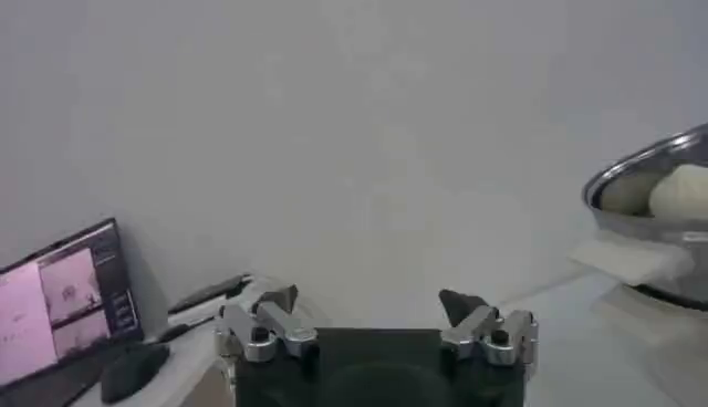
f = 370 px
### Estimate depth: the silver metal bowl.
approximately 423 mm

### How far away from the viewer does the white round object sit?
approximately 377 mm

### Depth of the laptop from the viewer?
approximately 741 mm

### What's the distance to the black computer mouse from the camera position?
approximately 470 mm

